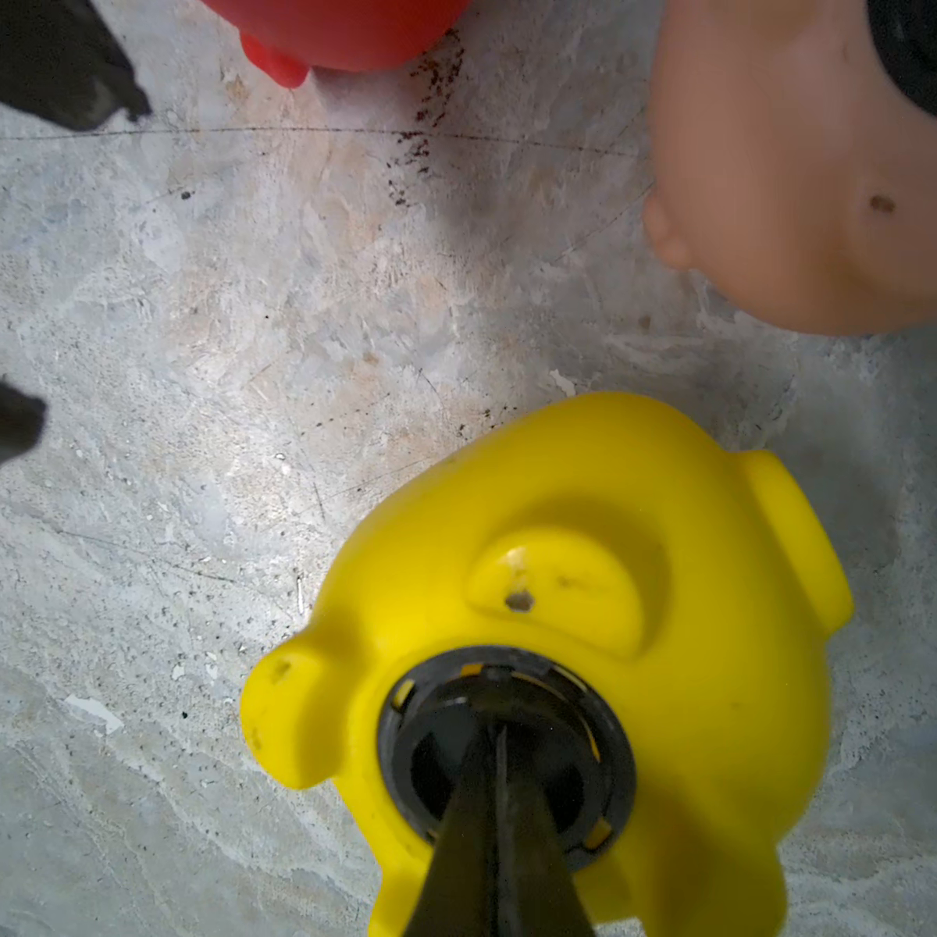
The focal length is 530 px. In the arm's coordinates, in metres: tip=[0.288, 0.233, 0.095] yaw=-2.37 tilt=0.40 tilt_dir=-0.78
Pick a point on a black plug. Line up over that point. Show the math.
Black plug: pixel (414, 755)
Where the gripper would land: (491, 599)
Error right in the image ~ -0.013 m
Error up in the image ~ 0.004 m
Image right, in the arm's axes = (cos(yaw), sin(yaw)) = (cos(-2.37), sin(-2.37)) = (-0.717, -0.697)
Image up, in the arm's axes = (-sin(yaw), cos(yaw)) = (0.697, -0.717)
Move = error right * image right + error up * image up = -0.013 * (-0.717, -0.697) + 0.004 * (0.697, -0.717) = (0.012, 0.006) m
Goal = tip + move = (0.288, 0.233) + (0.012, 0.006) = (0.300, 0.239) m
Distance to move = sqrt(0.012**2 + 0.006**2) = 0.013 m
Lined up already (within 0.02 m)? 0.013 < 0.02, so yes
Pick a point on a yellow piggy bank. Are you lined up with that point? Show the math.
Yellow piggy bank: pixel (721, 647)
Where the gripper would land: (491, 599)
Error right in the image ~ 0.037 m
Error up in the image ~ 0.024 m, ignoring height (the point only appears below the landing spot because of the viewpoint)
Image right, in the arm's axes = (cos(yaw), sin(yaw)) = (cos(-2.37), sin(-2.37)) = (-0.717, -0.697)
Image up, in the arm's axes = (-sin(yaw), cos(yaw)) = (0.697, -0.717)
Move = error right * image right + error up * image up = 0.037 * (-0.717, -0.697) + 0.024 * (0.697, -0.717) = (-0.010, -0.043) m
Goal = tip + move = (0.288, 0.233) + (-0.010, -0.043) = (0.278, 0.190) m
Distance to move = sqrt((-0.010)**2 + (-0.043)**2) = 0.044 m
Lined up (within 0.02 m)? 0.044 >= 0.02, so no
